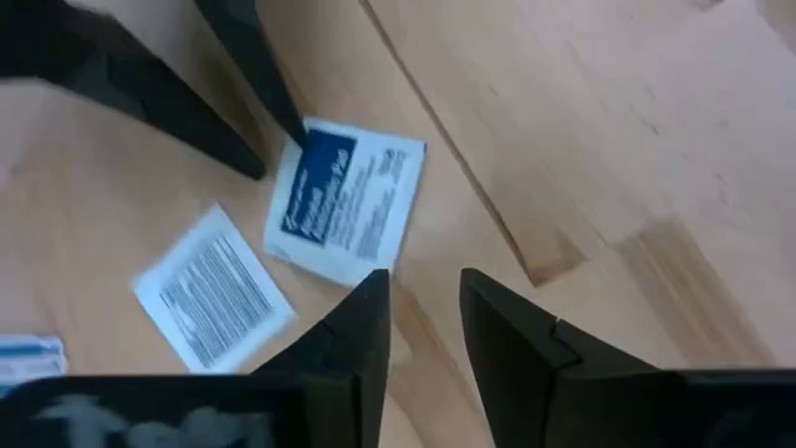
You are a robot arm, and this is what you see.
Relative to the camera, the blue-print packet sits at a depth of 13.6 cm.
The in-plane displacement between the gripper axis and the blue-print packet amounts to 2.7 cm to the left and 1.6 cm up.
